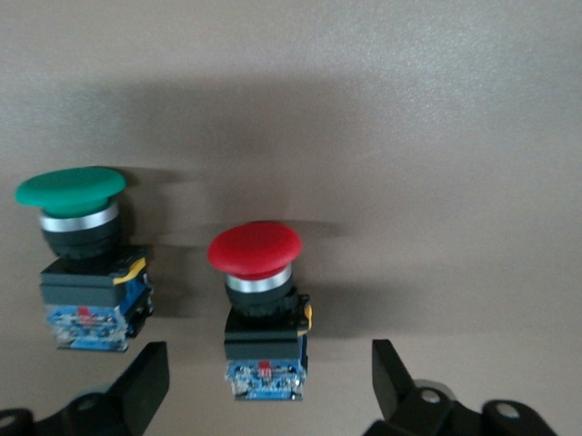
Input: To widen the gap between the red button at column 253, row 250 and the green-capped button at column 71, row 193 by moving only the red button at column 253, row 250, should it be shoved right or left in the image? Format: JSON
Output: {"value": "right"}
Input: Turning the picture a quarter turn counterclockwise, is the red button at column 253, row 250 then above or below the green-capped button at column 71, row 193? Format: JSON
Output: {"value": "above"}
